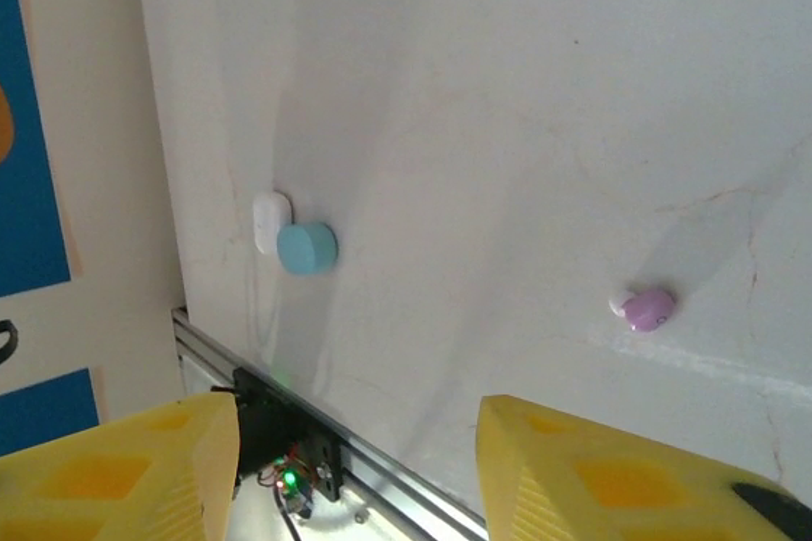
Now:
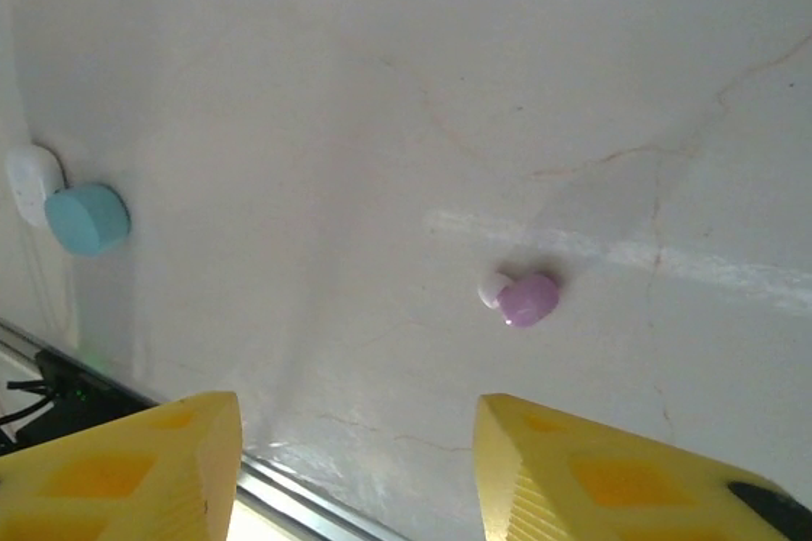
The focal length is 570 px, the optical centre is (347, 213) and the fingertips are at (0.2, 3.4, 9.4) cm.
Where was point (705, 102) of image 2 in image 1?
[783, 154]
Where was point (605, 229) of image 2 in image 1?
[711, 253]
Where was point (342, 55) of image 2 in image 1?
[517, 126]
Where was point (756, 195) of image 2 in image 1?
out of view
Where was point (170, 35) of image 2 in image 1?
[393, 112]
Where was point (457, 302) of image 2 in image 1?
[592, 313]
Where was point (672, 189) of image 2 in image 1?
[762, 221]
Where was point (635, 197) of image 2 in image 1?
[734, 227]
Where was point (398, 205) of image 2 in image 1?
[550, 236]
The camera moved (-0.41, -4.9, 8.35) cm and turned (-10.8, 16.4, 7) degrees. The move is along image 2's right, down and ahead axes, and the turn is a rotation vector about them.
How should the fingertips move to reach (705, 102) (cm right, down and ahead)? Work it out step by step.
Match in image 1: (783, 154)
Lens distortion: small
With the camera's turn undone = (783, 154) rotated by (10.8, -16.4, -7) degrees = (563, 21)
Disparity in x = 563 - 705 = -142 px
Pixels from centre = 563 - 347 = 216 px
Depth = (focal length × move right - pixels from centre × move ahead) / disparity = (570 × (-0.41) - 216 × 8.35) / (-142) = (-233.7 - 1803.6) / (-142) = -2037.3 / (-142) = 14.3 cm
Right of the camera = (x - centre x) × depth / focal length = (705 - 347) × 14.3 / 570 = 9.0 cm
Down from the camera = (y - centre y) × depth / focal length = (102 - 213) × 14.3 / 570 = -2.8 cm
From the fingertips = (right, down, depth) - fingertips = (9.0, -2.8, 14.3) - (0.2, 3.4, 9.4) = (8.8, -6.2, 4.9) cm
Would closing now pinch that exact spot? no
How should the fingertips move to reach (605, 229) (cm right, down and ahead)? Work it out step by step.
Match in image 1: (711, 253)
Lens distortion: small
With the camera's turn undone = (711, 253) rotated by (10.8, -16.4, -7) degrees = (510, 116)
Disparity in y = 116 - 229 = -113 px
Pixels from centre = 116 - 213 = -97 px
Depth = (focal length × move down - pixels from centre × move ahead) / disparity = (570 × (-4.9) - (-97) × 8.35) / (-113) = (-2793 - (-809.95)) / (-113) = -1983.05 / (-113) = 17.5 cm
Right of the camera = (x - centre x) × depth / focal length = (605 - 347) × 17.5 / 570 = 7.9 cm
Down from the camera = (y - centre y) × depth / focal length = (229 - 213) × 17.5 / 570 = 0.5 cm
From the fingertips = (right, down, depth) - fingertips = (7.9, 0.5, 17.5) - (0.2, 3.4, 9.4) = (7.7, -2.9, 8.1) cm
Would closing now pinch that exact spot? no
